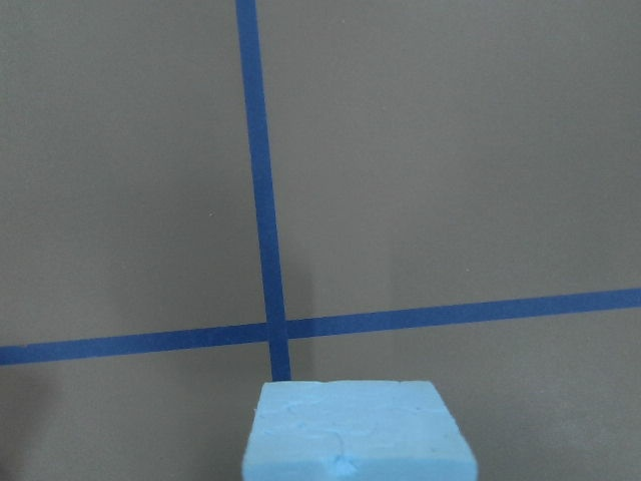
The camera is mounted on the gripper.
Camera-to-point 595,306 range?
about 24.7cm

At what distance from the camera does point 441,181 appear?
about 24.2cm

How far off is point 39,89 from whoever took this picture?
about 23.7cm

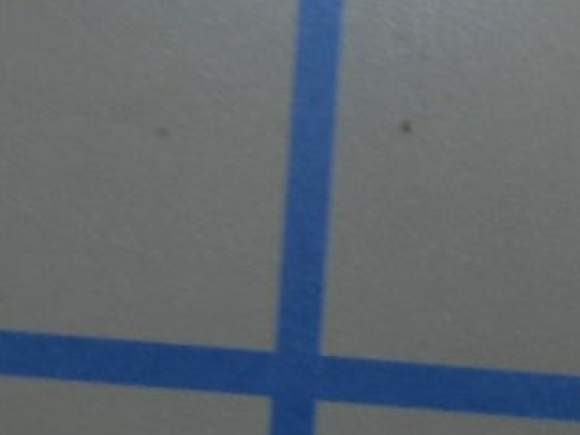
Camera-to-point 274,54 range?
about 19.3cm

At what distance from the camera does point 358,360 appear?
about 18.9cm

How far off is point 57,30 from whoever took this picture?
about 19.0cm

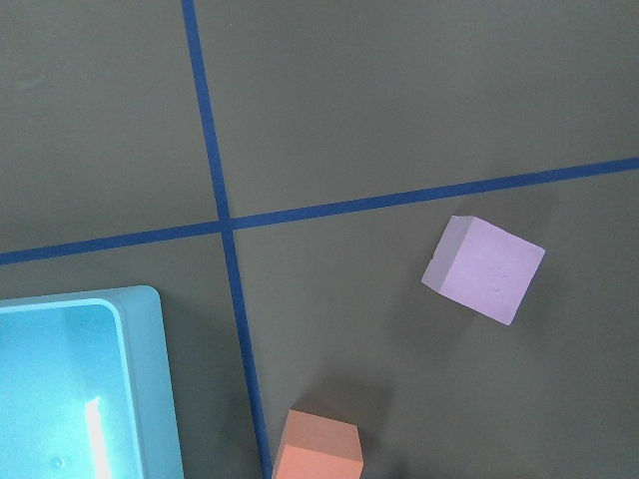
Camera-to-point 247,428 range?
about 41.4cm

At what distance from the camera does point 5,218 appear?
about 39.5cm

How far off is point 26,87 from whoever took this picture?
about 38.6cm

